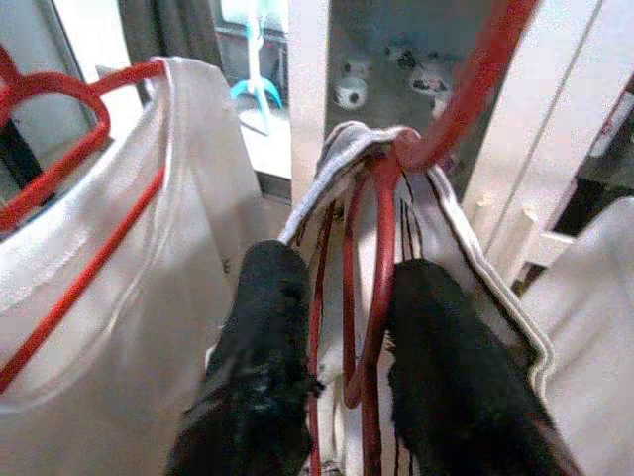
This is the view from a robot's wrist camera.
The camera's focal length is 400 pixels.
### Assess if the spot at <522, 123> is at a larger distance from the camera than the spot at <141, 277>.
yes

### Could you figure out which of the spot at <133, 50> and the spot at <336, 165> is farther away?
the spot at <133, 50>

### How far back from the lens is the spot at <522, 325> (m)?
~0.092 m

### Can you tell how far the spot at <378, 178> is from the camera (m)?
~0.101 m

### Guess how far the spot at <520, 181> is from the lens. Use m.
~0.567 m

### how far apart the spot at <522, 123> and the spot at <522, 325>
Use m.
~0.500 m

